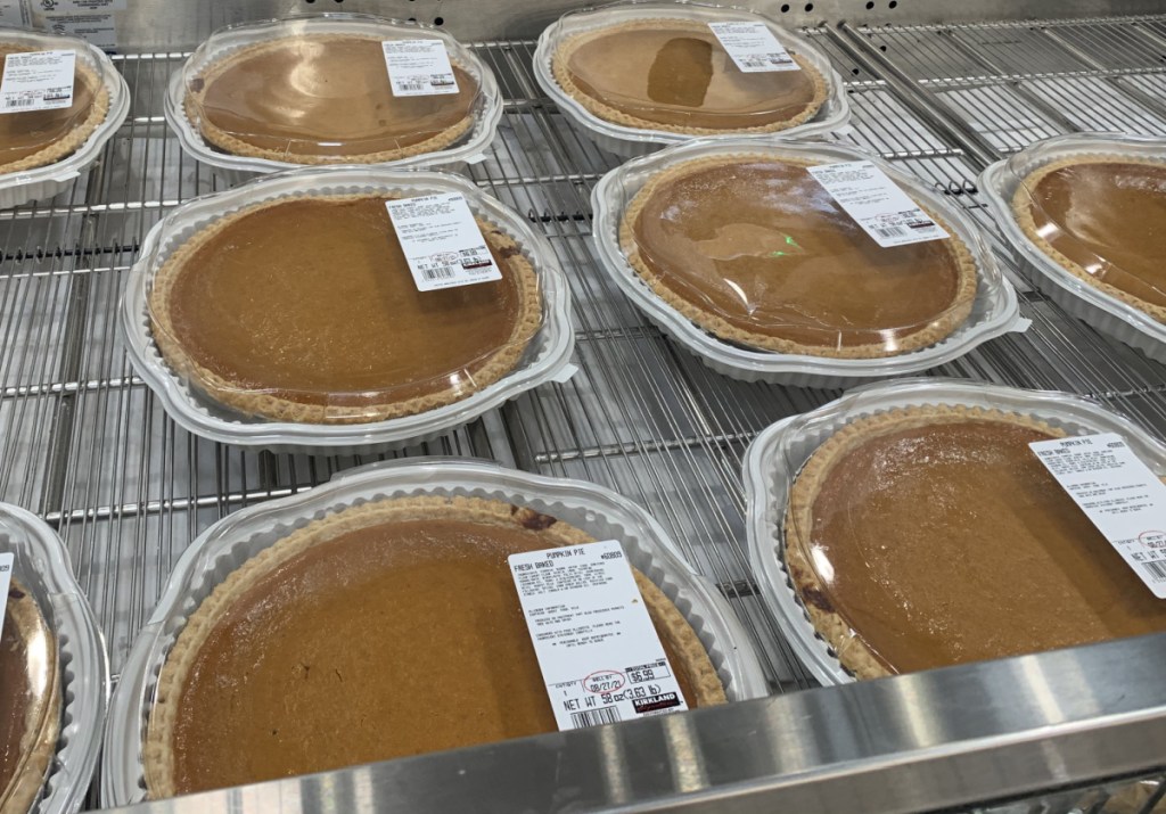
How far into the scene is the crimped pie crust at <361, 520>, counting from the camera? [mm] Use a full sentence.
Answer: From the look of it, the crimped pie crust at <361, 520> is 766 millimeters from the camera.
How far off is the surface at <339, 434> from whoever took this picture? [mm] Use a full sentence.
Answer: The surface at <339, 434> appears at a camera distance of 801 millimeters.
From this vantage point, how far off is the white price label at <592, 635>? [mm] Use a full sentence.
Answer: The range from the camera to the white price label at <592, 635> is 690 millimeters.
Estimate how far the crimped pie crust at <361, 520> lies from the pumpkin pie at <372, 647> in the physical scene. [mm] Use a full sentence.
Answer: The actual distance between the pumpkin pie at <372, 647> and the crimped pie crust at <361, 520> is close to 89 millimeters.
